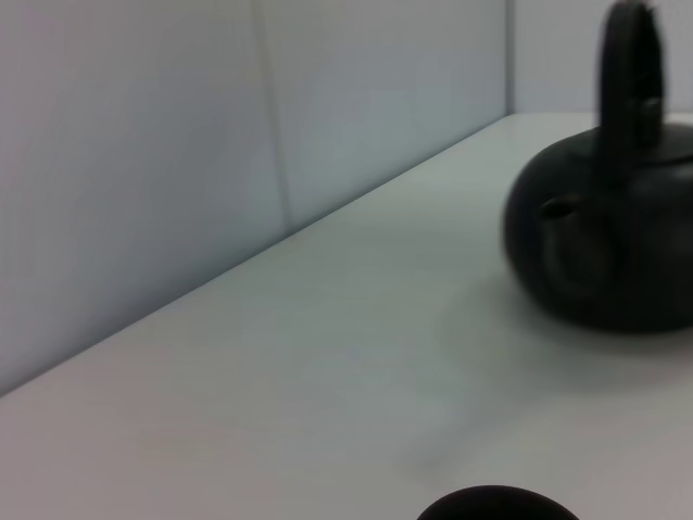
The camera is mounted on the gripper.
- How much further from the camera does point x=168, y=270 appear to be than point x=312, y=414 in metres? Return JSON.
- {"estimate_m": 0.148}
